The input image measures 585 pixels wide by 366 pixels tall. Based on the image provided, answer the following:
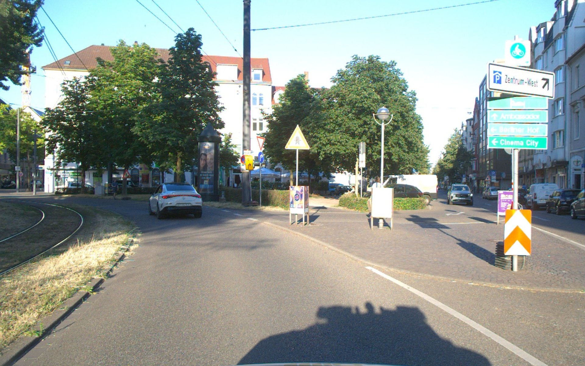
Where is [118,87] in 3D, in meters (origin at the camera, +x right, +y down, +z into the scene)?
(-15.46, -7.63, 42.53)

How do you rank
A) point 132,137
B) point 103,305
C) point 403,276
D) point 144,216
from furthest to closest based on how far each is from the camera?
point 132,137 > point 144,216 > point 403,276 > point 103,305

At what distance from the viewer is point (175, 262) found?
9.69 metres

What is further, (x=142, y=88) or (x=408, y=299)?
(x=142, y=88)

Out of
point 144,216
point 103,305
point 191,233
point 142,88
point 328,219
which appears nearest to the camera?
point 103,305

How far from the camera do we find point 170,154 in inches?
1786

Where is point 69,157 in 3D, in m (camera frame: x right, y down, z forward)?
(-24.76, -2.37, 53.34)

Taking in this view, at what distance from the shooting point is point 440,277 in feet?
25.9

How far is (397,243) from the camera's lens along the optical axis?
12.4 m

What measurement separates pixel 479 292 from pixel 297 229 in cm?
895

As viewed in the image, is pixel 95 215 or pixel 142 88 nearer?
pixel 95 215

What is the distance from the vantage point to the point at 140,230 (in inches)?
654

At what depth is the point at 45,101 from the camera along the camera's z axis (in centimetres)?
7163

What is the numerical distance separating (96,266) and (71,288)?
166 centimetres

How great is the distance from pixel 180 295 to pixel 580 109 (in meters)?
41.6

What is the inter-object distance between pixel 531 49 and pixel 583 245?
684cm

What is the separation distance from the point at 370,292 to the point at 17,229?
14.3 meters

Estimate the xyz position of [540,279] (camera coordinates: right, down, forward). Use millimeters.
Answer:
(3912, 1524, 7901)

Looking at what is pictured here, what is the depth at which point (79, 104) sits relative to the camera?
2051 inches

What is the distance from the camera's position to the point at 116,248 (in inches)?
441

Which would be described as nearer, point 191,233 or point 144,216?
point 191,233

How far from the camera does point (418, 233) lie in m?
15.0

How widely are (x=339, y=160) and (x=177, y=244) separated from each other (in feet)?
78.7
